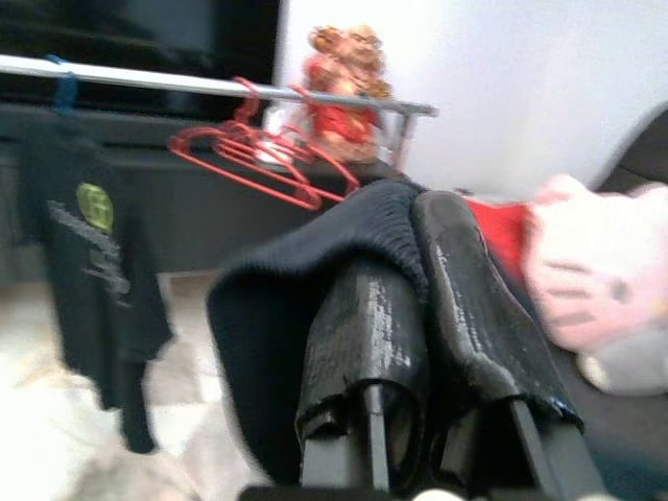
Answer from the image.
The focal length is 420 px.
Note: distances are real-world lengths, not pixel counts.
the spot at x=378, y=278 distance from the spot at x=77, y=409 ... 1.245 m
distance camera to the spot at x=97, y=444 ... 0.973 m
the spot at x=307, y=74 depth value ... 1.408 m
